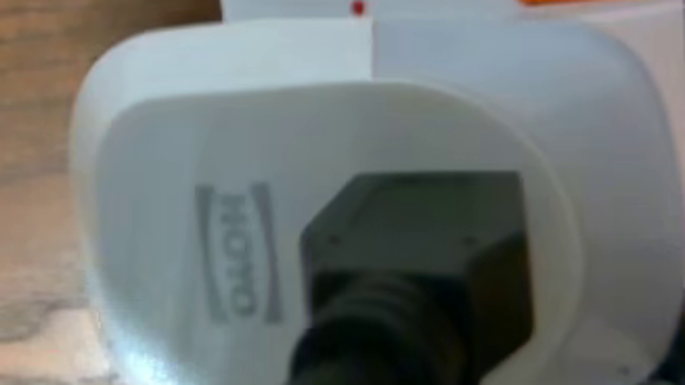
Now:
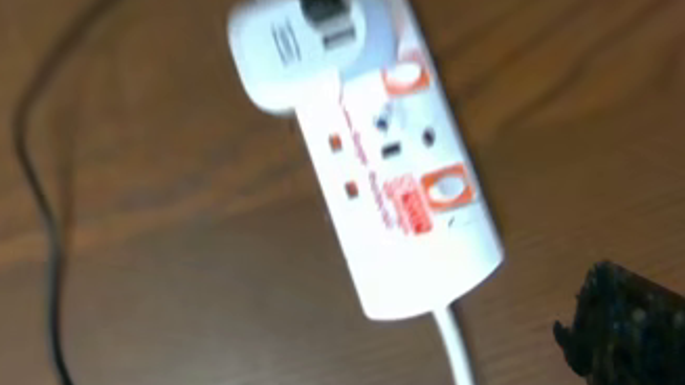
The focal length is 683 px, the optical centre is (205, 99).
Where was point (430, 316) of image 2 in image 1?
out of view
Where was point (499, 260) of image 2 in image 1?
out of view
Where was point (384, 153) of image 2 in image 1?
out of view
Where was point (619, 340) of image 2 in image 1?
on the gripper
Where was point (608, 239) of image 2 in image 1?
out of view
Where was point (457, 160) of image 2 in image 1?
out of view
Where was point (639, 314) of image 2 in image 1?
on the gripper
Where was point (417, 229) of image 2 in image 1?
out of view
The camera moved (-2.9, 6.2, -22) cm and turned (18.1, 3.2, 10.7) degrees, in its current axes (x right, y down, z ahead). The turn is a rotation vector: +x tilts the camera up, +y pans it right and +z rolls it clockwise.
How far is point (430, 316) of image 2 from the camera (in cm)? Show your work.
Match in image 1: out of view, so can't triangulate
Depth: about 31.5 cm
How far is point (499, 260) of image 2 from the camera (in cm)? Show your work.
Match in image 1: out of view, so can't triangulate
Depth: about 29.8 cm
